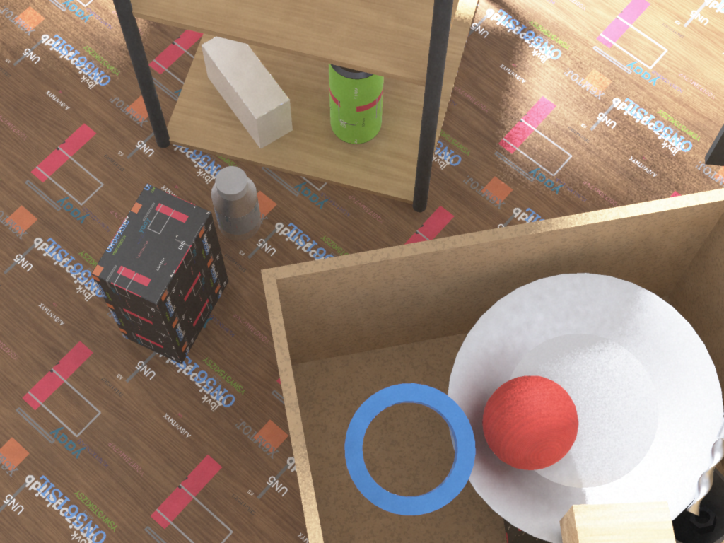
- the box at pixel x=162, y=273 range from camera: 40 inches.
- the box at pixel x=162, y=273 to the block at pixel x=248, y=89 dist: 10 inches.
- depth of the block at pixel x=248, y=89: 47 inches.
